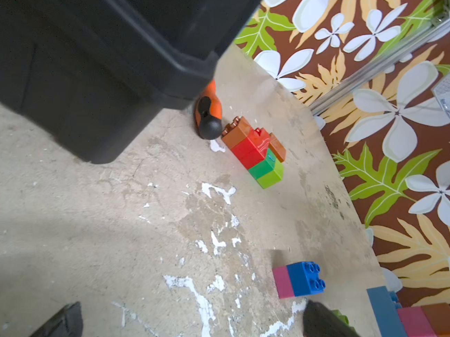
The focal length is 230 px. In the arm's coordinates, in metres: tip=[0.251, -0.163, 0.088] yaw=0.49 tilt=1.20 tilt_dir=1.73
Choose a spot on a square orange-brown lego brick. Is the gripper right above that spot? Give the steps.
Square orange-brown lego brick: pixel (446, 319)
Spot straight below the gripper: (114, 332)
Error right in the picture ≈ 0.238 m
Error up in the picture ≈ 0.011 m
Picture right, in the arm's axes = (cos(yaw), sin(yaw)) = (cos(0.49), sin(0.49)) = (0.882, 0.471)
Picture up, in the arm's axes = (-sin(yaw), cos(yaw)) = (-0.471, 0.882)
Move = error right × picture right + error up × picture up = 0.238 × (0.882, 0.471) + 0.011 × (-0.471, 0.882) = (0.205, 0.122) m
Goal = tip + move = (0.251, -0.163) + (0.205, 0.122) = (0.456, -0.041) m
Distance to move = √(0.205² + 0.122²) = 0.239 m
Lined up (within 0.02 m)? 0.239 ≥ 0.02, so no
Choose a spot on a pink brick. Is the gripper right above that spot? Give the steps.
Pink brick: pixel (418, 329)
Spot straight below the gripper: (114, 332)
Error right in the picture ≈ 0.230 m
Error up in the picture ≈ 0.006 m
Picture right, in the arm's axes = (cos(yaw), sin(yaw)) = (cos(0.49), sin(0.49)) = (0.882, 0.471)
Picture up, in the arm's axes = (-sin(yaw), cos(yaw)) = (-0.471, 0.882)
Move = error right × picture right + error up × picture up = 0.230 × (0.882, 0.471) + 0.006 × (-0.471, 0.882) = (0.200, 0.114) m
Goal = tip + move = (0.251, -0.163) + (0.200, 0.114) = (0.451, -0.049) m
Distance to move = √(0.200² + 0.114²) = 0.230 m
Lined up (within 0.02 m)? 0.230 ≥ 0.02, so no
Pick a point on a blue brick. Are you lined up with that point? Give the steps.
Blue brick: pixel (393, 334)
Spot straight below the gripper: (114, 332)
Error right in the picture ≈ 0.226 m
Error up in the picture ≈ 0.003 m
Picture right, in the arm's axes = (cos(yaw), sin(yaw)) = (cos(0.49), sin(0.49)) = (0.882, 0.471)
Picture up, in the arm's axes = (-sin(yaw), cos(yaw)) = (-0.471, 0.882)
Move = error right × picture right + error up × picture up = 0.226 × (0.882, 0.471) + 0.003 × (-0.471, 0.882) = (0.198, 0.109) m
Goal = tip + move = (0.251, -0.163) + (0.198, 0.109) = (0.449, -0.054) m
Distance to move = √(0.198² + 0.109²) = 0.226 m
Lined up (within 0.02 m)? 0.226 ≥ 0.02, so no
